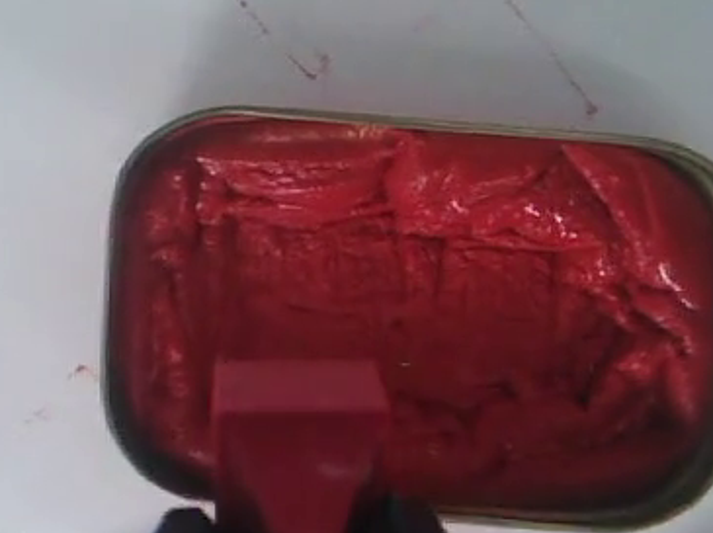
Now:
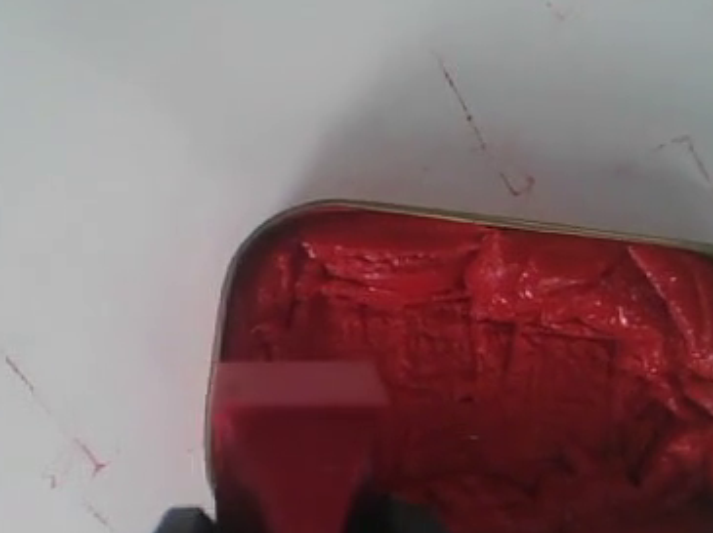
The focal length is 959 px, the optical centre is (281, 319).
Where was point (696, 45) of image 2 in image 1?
out of view
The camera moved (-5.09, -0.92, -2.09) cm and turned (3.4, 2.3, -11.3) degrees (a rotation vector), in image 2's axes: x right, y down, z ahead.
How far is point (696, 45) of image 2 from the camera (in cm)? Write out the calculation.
Same point in image 1: out of view, so can't triangulate
Depth ≈ 24.6 cm
